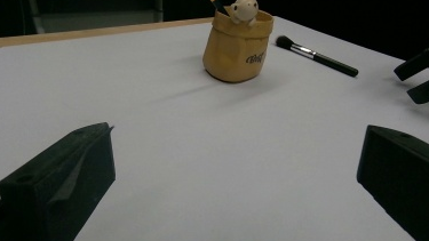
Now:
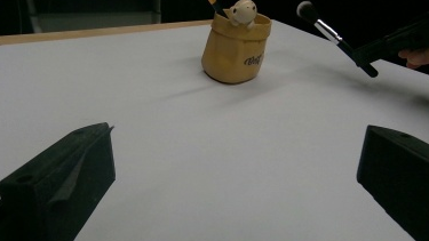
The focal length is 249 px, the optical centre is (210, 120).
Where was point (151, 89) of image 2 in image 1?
[152, 89]
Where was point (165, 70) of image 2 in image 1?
[166, 69]
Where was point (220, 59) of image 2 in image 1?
[221, 58]
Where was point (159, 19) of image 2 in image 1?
[161, 18]
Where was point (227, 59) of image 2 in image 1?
[228, 58]
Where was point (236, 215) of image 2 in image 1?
[238, 218]
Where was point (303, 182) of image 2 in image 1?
[307, 183]
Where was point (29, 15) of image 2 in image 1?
[31, 16]
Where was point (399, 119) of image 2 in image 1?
[406, 116]
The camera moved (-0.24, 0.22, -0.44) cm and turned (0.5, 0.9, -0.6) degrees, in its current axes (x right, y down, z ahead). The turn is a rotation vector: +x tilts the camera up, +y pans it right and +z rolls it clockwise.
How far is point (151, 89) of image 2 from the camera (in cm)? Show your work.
In image 1: (152, 89)
Lens distortion: small
Without the rotation = (152, 89) rotated by (-0.5, -0.9, 0.6) degrees = (148, 90)
Shift in x = 148 − 151 = -3 px, too small to triangulate
Depth ≈ 28.9 cm
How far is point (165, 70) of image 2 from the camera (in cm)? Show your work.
In image 1: (166, 69)
Lens distortion: small
Without the rotation = (166, 69) rotated by (-0.5, -0.9, 0.6) degrees = (163, 71)
Shift in x = 163 − 165 = -2 px, too small to triangulate
Depth ≈ 33.5 cm
